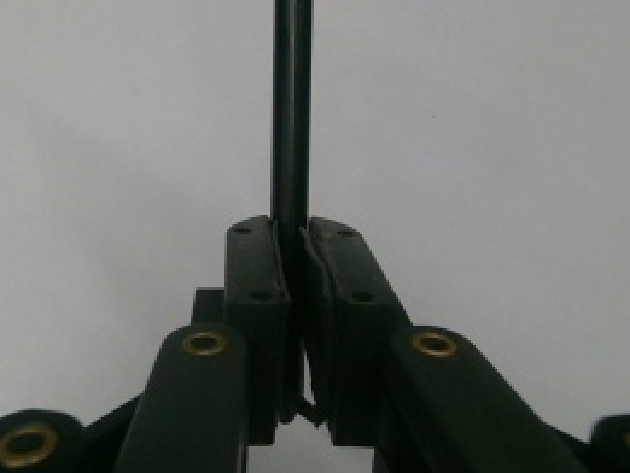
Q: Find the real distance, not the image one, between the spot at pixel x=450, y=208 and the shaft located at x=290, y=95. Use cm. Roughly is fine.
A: 11 centimetres.
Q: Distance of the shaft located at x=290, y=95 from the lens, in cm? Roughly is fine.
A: 8 centimetres.
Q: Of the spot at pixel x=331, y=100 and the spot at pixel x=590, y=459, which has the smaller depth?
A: The spot at pixel x=590, y=459.
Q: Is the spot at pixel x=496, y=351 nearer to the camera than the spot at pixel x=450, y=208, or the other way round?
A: The spot at pixel x=496, y=351.
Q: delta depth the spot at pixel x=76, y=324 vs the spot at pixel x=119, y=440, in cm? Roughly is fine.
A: 8 centimetres.
